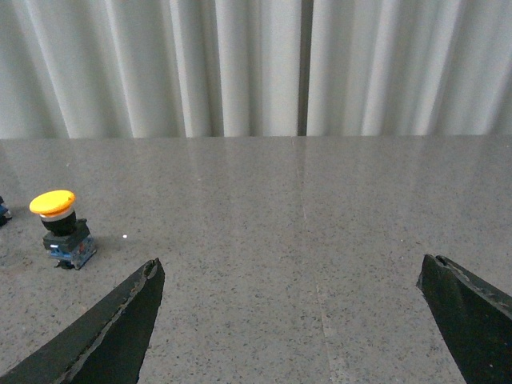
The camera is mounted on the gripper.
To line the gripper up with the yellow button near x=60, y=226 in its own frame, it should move 0.203 meters left and 0.114 meters down.
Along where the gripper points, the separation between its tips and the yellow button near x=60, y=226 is 0.179 meters.
